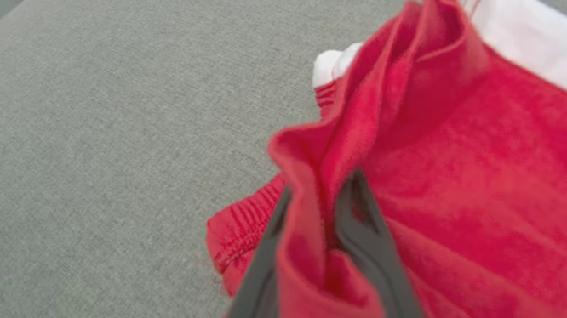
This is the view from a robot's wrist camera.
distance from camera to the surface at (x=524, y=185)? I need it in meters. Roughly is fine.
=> 0.14
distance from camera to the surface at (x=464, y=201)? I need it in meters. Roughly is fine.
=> 0.14
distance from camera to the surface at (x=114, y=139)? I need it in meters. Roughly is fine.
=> 0.26
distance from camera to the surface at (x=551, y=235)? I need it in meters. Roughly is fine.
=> 0.13
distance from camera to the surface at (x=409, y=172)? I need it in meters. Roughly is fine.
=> 0.15
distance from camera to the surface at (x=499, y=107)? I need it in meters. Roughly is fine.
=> 0.15
